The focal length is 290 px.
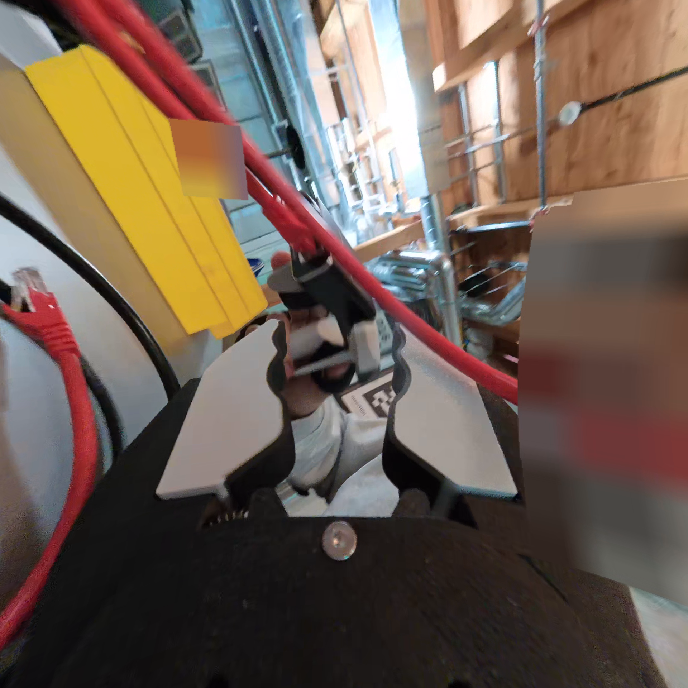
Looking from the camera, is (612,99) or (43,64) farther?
(612,99)

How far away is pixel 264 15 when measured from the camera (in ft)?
13.309

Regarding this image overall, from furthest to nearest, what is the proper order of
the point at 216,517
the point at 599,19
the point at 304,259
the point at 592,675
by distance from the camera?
the point at 599,19, the point at 304,259, the point at 216,517, the point at 592,675

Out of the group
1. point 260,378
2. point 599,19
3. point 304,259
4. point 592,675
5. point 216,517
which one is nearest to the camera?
point 592,675

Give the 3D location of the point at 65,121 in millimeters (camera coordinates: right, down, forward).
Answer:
(-254, -203, 263)

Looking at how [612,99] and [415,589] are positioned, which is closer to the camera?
[415,589]

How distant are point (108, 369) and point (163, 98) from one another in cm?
13.9

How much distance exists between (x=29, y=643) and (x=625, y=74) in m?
3.040

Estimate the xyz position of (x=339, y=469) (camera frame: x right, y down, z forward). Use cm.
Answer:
(-0.6, 17.9, 41.3)

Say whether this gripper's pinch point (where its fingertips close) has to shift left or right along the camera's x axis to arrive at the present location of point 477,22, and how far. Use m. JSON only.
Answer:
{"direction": "right", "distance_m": 1.113}

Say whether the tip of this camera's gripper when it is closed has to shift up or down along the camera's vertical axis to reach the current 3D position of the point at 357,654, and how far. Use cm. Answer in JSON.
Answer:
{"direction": "down", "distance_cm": 5.1}

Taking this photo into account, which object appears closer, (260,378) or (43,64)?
(260,378)

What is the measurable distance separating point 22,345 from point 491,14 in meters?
3.624

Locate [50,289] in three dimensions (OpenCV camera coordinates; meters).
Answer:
(-0.148, -0.028, 0.146)

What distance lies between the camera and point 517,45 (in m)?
2.168

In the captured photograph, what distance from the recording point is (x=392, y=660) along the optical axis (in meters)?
0.038

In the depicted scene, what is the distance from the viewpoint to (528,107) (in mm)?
2332

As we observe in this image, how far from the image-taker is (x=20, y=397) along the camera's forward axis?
102 mm

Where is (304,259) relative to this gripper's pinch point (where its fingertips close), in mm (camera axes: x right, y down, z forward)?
(-20, -35, 9)

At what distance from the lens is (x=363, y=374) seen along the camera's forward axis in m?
0.199

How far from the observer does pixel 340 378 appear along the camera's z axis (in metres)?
0.216

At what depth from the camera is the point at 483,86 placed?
256.6 cm

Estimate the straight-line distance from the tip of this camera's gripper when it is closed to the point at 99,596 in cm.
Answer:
11.6

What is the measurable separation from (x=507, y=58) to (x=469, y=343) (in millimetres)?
2598

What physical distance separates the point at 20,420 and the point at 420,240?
3.764 metres

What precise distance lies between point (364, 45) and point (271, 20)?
5.140 feet

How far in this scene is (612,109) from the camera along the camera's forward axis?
1915mm
